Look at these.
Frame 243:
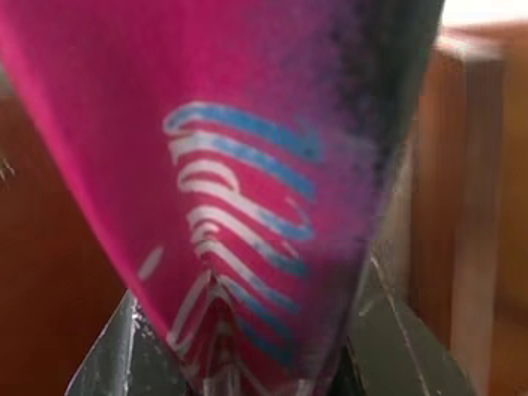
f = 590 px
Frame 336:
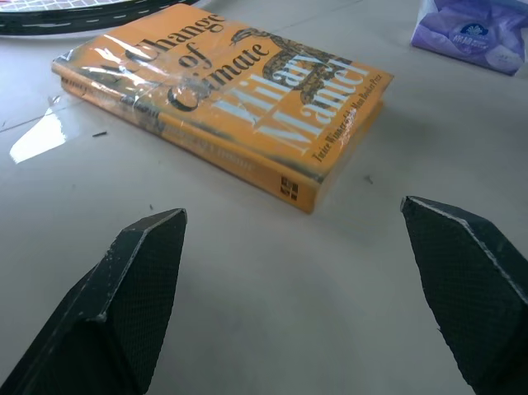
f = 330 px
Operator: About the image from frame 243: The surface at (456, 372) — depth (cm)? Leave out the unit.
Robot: 7.0
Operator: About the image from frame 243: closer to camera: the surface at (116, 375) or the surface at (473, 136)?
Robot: surface at (116, 375)
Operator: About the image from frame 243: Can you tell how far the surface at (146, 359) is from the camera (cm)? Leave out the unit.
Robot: 6.6
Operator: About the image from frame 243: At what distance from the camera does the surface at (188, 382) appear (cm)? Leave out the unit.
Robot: 6.4
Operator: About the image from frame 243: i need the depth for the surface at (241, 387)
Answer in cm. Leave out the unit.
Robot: 6.4
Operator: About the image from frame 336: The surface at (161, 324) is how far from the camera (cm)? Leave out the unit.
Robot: 7.7
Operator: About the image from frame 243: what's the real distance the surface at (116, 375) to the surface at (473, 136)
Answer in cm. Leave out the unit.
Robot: 15.4
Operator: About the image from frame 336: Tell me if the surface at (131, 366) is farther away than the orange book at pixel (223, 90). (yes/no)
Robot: No.
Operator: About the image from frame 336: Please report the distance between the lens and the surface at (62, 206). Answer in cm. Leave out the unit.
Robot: 18.1
